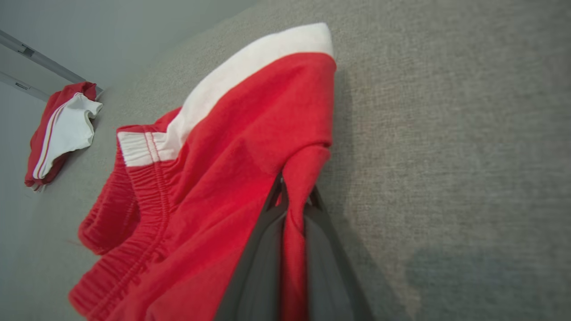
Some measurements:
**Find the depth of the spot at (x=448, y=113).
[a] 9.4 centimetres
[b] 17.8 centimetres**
a

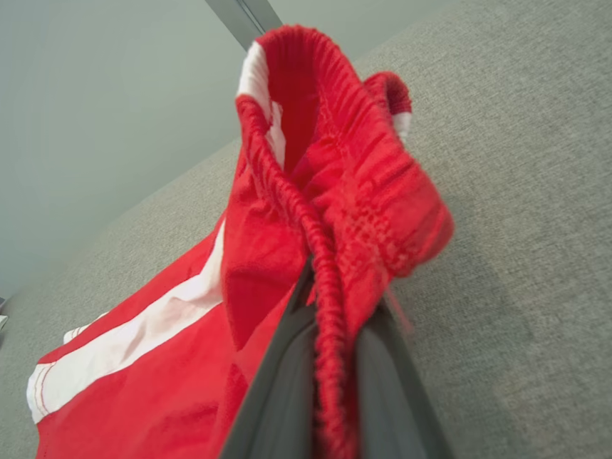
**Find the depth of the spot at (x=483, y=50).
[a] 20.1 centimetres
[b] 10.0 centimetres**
a

